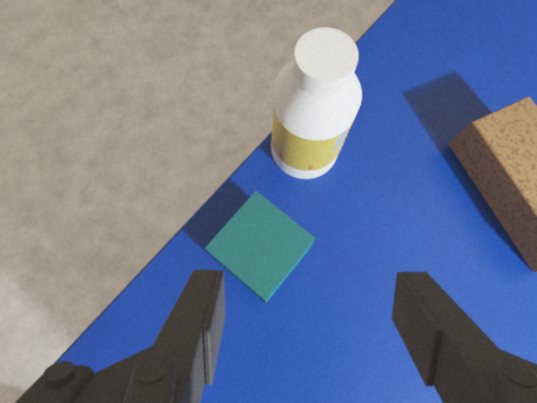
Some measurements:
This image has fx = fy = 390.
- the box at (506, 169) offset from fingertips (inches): right: 5.4; up: 0.1; forward: 5.7
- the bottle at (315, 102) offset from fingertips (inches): right: 0.5; up: 1.8; forward: 4.2
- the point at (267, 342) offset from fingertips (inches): left: 0.5; down: 4.0; forward: 4.4
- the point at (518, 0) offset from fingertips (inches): right: 7.7; up: 4.7; forward: 10.5
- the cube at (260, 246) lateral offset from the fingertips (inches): left: 0.6
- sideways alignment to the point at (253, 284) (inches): left: 0.8
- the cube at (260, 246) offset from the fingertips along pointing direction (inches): 4.1
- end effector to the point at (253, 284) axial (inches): 3.7
